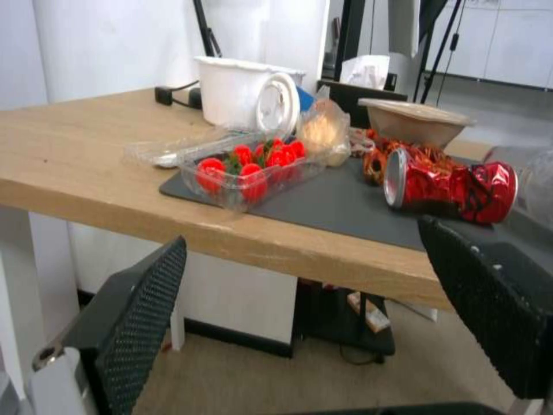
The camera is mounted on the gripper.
measured depth of the surface at (332,357): 1.125 m
the surface at (489,104) camera distance: 2.570 m
the surface at (474,19) → the surface at (244,105) length: 2.474 m
the surface at (244,105) depth from viewpoint: 0.484 m
the surface at (96,187) ↔ the surface at (489,104) distance: 3.232 m
nearer the camera, the surface at (96,187) or the surface at (173,260): the surface at (173,260)
